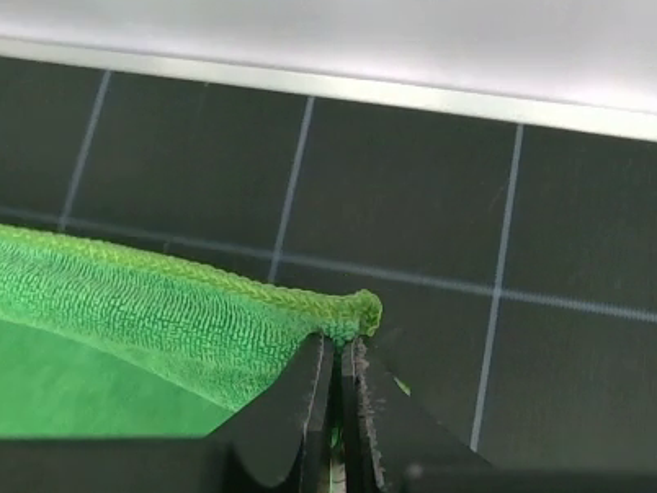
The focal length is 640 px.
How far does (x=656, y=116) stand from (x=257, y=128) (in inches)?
7.64

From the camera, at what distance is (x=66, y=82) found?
0.340 metres

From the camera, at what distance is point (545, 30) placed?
0.272 metres

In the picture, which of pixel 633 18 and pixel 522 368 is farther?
pixel 522 368

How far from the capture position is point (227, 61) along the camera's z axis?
0.333 meters

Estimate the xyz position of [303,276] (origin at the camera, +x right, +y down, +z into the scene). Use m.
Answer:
(-0.012, 0.014, 0.302)

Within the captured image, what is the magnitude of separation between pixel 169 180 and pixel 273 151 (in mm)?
54

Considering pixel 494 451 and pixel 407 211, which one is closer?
pixel 494 451

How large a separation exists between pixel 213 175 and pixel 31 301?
6.29 inches

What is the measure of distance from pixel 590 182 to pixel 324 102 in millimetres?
135

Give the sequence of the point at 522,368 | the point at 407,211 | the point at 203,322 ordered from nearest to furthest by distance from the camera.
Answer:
1. the point at 203,322
2. the point at 522,368
3. the point at 407,211

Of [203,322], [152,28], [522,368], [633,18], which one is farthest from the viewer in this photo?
[152,28]

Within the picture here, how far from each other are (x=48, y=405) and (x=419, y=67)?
0.238 m

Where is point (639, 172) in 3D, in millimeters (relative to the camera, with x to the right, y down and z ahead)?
(148, -35, 299)

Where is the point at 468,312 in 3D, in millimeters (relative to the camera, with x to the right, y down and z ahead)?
(64, 30, 290)

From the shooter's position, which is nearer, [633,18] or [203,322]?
[203,322]

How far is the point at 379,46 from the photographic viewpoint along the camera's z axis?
30.6 centimetres

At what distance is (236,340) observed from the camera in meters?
0.150

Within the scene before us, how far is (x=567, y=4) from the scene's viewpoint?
0.835 ft

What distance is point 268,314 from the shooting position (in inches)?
5.84

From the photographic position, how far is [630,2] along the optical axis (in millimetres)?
247

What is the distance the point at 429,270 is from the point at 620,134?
4.49 inches

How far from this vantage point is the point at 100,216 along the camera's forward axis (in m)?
0.319
